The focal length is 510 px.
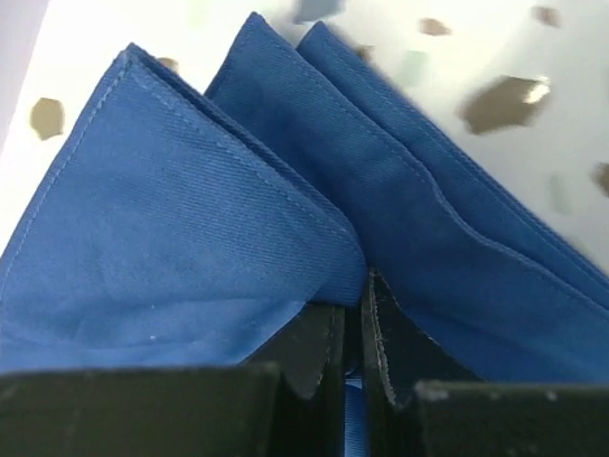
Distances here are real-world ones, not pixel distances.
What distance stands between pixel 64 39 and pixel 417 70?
0.413 ft

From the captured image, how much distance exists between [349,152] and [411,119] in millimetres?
18

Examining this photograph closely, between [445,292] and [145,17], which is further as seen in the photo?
[145,17]

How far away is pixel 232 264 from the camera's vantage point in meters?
0.130

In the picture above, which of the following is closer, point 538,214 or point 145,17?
point 538,214

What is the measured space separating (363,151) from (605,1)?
0.211ft

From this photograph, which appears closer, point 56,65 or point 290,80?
point 290,80

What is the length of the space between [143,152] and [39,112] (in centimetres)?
10.1

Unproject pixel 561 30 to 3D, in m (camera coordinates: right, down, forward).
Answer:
(0.059, -0.046, 0.111)

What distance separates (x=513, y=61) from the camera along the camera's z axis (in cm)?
11.8

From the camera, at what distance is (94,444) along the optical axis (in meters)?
0.033

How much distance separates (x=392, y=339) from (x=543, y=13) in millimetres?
82

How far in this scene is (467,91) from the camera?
12.5 centimetres

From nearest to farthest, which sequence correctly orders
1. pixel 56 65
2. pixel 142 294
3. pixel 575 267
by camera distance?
pixel 575 267 → pixel 142 294 → pixel 56 65

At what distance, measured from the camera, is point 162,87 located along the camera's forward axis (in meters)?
0.111

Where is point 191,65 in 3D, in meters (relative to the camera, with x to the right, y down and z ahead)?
(-0.034, -0.050, 0.161)

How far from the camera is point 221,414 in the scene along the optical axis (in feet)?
0.108

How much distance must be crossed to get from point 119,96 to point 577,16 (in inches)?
4.08

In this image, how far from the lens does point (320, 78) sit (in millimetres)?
128

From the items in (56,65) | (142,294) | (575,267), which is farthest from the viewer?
(56,65)

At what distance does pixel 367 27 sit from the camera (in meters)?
0.132

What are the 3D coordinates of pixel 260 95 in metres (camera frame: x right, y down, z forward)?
(-0.011, -0.034, 0.134)

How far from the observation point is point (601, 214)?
11.7cm
